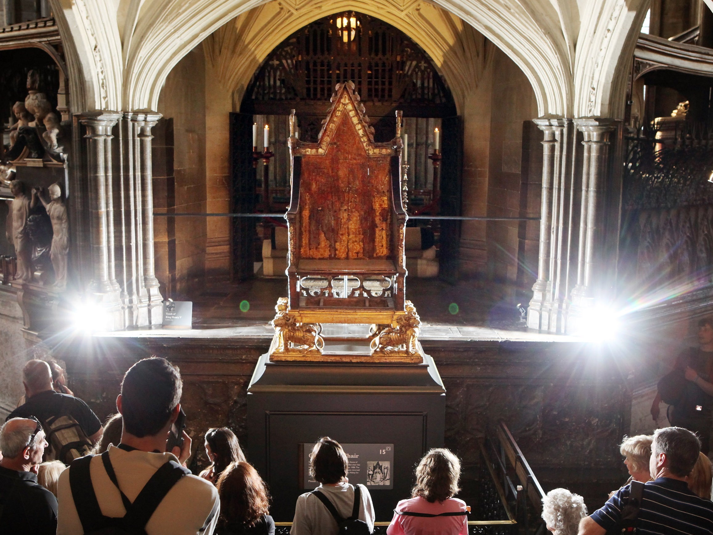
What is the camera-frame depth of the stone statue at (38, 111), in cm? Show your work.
Edge pixels: (27, 97), (43, 126)
Actual span parallel to the image plane ≈ 28.9 cm
Apparent span = √((43 - 27)² + (126 - 97)²) = 33 px
Focal length ≈ 780 px
Distance = focal length × actual span / apparent span = 780 × 28.9 / 33 = 683.1 cm
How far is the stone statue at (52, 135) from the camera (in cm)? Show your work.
Edge pixels: (50, 112), (55, 153)
Actual span parallel to the image plane ≈ 35.6 cm
Apparent span = √((55 - 50)² + (153 - 112)²) = 41 px
Distance = focal length × actual span / apparent span = 780 × 35.6 / 41 = 677.3 cm
